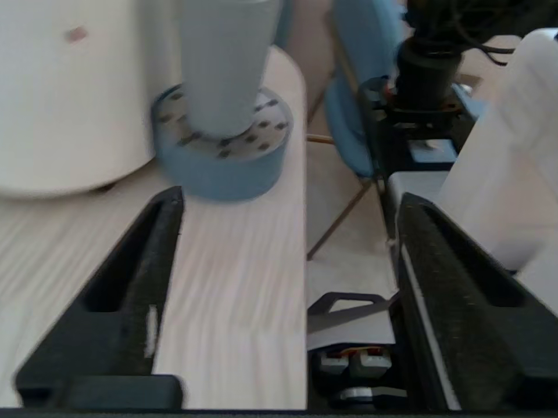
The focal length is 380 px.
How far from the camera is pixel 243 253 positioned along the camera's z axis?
0.301 metres

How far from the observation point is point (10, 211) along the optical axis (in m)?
0.295

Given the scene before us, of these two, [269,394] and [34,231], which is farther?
[34,231]

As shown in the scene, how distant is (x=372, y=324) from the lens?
0.820 m

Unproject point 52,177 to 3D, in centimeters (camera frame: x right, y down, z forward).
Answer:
(-17.1, -2.4, 27.4)

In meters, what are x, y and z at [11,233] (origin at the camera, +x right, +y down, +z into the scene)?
(-0.209, 0.019, 0.281)

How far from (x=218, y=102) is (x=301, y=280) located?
14.9 centimetres

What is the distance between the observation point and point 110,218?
305mm

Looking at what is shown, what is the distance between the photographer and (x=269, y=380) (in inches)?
9.42

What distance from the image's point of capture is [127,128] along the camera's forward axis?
284mm

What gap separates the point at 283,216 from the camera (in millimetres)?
332

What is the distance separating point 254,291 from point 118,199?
0.144m

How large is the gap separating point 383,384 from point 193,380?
2.265ft

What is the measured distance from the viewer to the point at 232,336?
0.836 feet

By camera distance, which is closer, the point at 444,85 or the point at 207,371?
the point at 207,371

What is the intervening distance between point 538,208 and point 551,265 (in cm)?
6.2

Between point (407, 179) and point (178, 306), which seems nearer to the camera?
point (178, 306)
